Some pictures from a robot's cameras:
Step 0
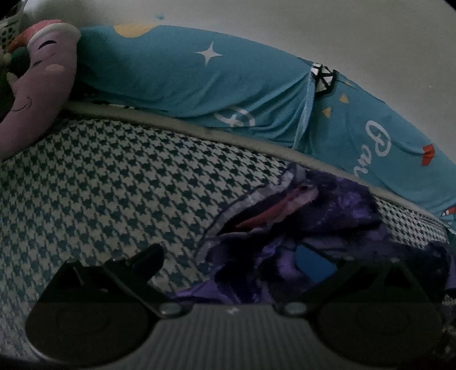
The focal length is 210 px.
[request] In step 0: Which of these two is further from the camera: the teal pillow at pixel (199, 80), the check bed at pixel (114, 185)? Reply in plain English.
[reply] The teal pillow is more distant.
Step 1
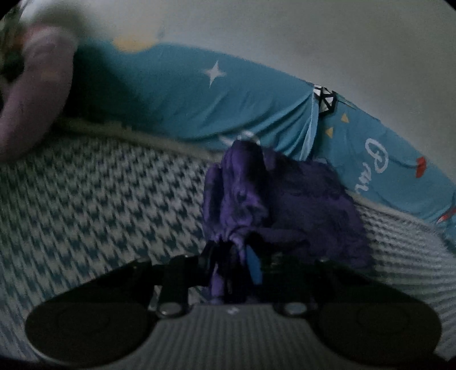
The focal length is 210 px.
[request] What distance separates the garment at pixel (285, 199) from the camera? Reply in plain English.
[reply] Depth: 23.7 centimeters.
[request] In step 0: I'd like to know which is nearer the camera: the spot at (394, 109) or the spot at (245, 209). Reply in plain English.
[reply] The spot at (245, 209) is closer to the camera.
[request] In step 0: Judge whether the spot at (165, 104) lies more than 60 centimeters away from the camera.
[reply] No.
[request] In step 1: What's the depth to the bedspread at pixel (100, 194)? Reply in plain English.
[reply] 22.8 centimeters from the camera.
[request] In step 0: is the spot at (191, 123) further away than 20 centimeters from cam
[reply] Yes.
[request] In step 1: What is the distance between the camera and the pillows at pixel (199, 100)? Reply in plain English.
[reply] Around 33.1 centimeters.
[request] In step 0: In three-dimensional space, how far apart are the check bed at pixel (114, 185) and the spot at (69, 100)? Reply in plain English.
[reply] They're about 27.4 centimeters apart.
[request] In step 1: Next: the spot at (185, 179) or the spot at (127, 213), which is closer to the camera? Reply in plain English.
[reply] The spot at (127, 213) is nearer.
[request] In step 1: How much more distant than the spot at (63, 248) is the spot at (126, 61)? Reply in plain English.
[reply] Estimated 13.4 centimeters.
